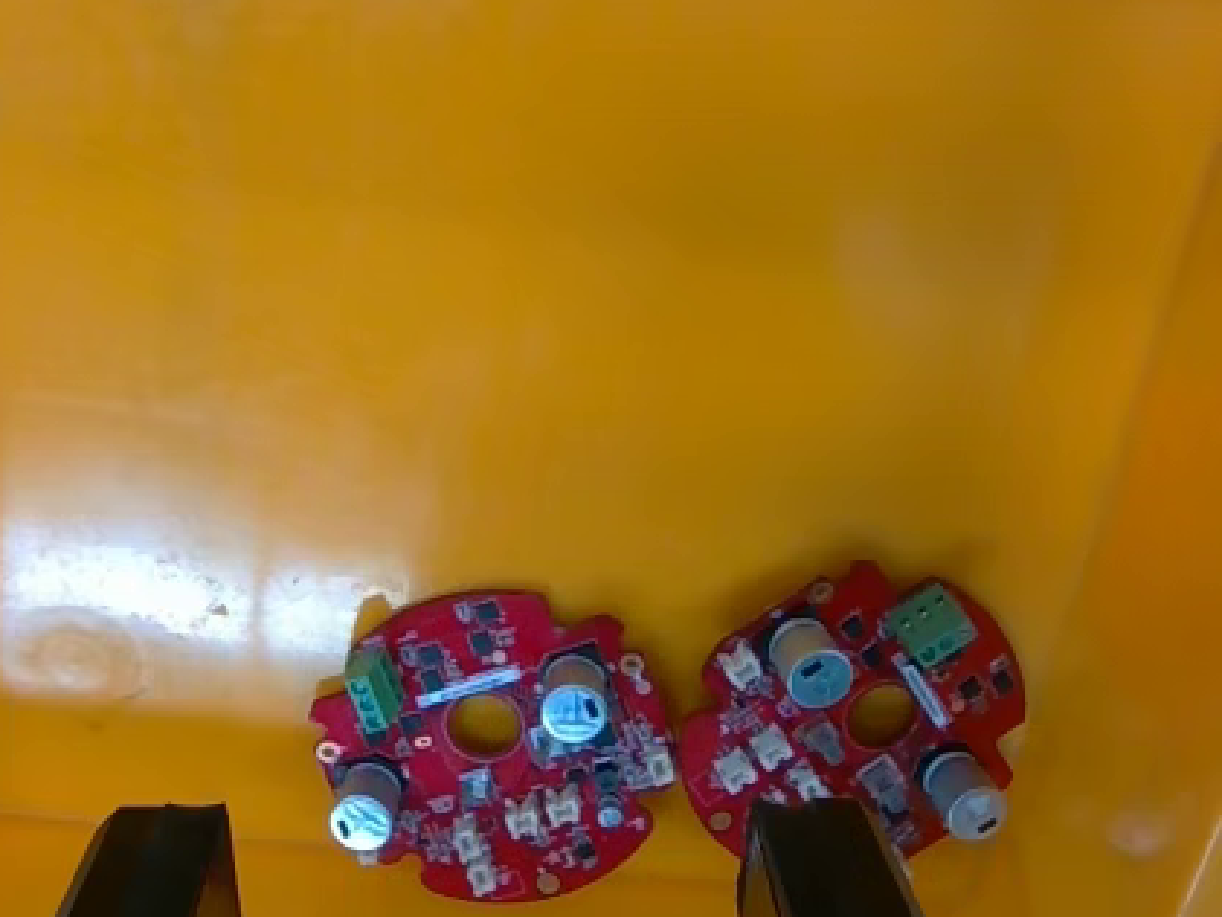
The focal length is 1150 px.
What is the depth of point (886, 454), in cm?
27.3
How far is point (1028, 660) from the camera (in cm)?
29.4
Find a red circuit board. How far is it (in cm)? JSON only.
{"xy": [982, 692], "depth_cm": 29.2}
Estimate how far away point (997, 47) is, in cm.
23.9
